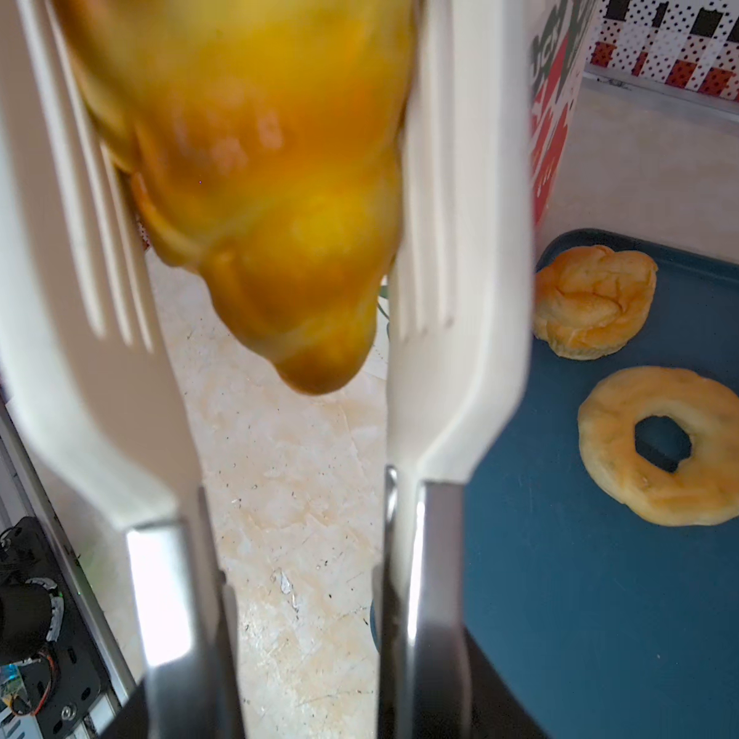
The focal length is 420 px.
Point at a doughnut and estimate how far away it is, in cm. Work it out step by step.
Pixel: (709, 491)
Edge pixels: (671, 368), (671, 525)
Apparent span = 525 - 368 = 157 px
Physical span: about 10.0 cm
Depth = focal length * physical span / apparent span = 420 * 10.0 / 157 = 26.8 cm
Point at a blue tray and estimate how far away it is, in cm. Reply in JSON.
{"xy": [643, 629], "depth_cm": 27.3}
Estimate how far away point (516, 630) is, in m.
0.295
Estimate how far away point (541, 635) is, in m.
0.289
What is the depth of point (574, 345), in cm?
32.0
